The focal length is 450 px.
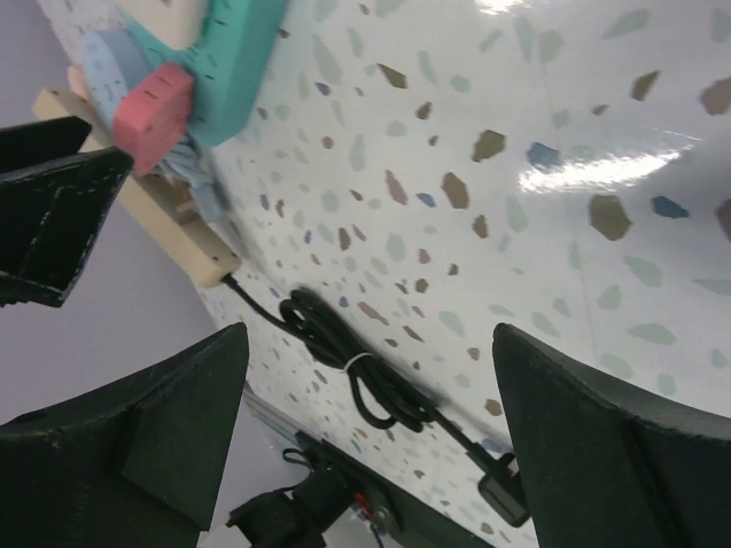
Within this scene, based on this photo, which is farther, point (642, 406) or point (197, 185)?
point (197, 185)

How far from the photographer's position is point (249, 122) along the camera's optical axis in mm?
322

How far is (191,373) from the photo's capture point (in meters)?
0.104

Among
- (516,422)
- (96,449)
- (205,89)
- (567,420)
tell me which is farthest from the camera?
(205,89)

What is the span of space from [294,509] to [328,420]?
107 millimetres

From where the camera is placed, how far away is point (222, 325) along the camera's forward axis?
0.671m

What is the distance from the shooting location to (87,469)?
6.7 cm

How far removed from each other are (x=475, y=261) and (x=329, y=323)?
16.9cm

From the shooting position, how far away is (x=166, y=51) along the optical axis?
0.272 m

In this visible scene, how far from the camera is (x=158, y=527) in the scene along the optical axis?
8.8 cm

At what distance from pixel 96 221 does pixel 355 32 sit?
16.3 centimetres

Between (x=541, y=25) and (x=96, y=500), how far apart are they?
17.7cm

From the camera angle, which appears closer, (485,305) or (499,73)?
(499,73)

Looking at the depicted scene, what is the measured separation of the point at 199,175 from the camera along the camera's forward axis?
0.404 m

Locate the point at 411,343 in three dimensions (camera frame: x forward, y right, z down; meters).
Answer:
(0.314, 0.032, 0.048)

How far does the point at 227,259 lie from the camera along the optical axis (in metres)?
0.427

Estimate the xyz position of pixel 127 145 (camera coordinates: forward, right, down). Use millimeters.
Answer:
(257, -135, -73)

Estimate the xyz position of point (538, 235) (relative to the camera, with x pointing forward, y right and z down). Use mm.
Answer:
(195, 75, -17)

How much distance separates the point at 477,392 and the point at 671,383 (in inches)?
4.77

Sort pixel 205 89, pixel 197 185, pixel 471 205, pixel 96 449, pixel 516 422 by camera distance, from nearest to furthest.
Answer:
pixel 96 449 < pixel 516 422 < pixel 471 205 < pixel 205 89 < pixel 197 185

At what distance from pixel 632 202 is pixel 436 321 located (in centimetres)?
14.3

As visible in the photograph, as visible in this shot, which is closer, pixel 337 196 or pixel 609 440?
pixel 609 440

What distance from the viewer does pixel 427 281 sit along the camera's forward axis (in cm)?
26.6
